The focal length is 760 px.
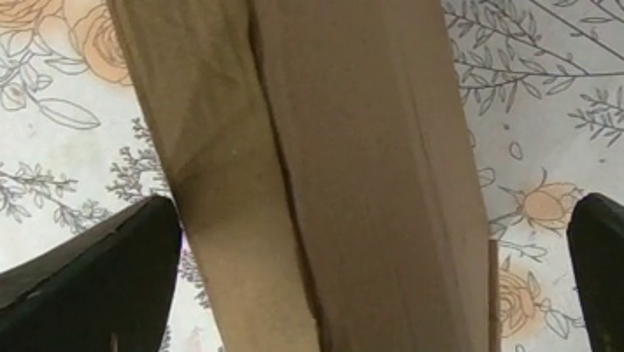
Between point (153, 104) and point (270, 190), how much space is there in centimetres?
2.8

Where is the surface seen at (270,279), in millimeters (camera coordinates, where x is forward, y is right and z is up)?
(149, -7, -20)

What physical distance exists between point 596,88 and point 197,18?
13.8 centimetres

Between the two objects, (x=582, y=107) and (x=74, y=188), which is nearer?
(x=582, y=107)

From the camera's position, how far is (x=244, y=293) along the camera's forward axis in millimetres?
154

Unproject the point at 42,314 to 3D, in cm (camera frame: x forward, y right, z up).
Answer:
(9.5, -3.2, -1.6)

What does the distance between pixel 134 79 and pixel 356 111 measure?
0.139 ft

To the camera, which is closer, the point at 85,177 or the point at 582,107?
the point at 582,107

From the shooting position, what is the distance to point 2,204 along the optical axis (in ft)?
0.878

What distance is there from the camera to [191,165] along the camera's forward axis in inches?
5.71

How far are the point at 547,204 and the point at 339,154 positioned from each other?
12.4cm

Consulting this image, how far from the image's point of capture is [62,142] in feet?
0.836

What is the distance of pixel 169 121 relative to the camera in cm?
14.3

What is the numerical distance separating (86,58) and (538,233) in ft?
0.504

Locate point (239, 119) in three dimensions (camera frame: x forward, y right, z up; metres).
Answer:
(0.134, -0.012, 0.010)

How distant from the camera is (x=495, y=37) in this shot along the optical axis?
0.219m

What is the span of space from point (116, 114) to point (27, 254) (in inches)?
2.52

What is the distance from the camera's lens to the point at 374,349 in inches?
5.57

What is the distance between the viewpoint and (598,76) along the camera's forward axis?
21.8 cm

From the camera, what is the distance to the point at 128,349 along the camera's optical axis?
12.5cm
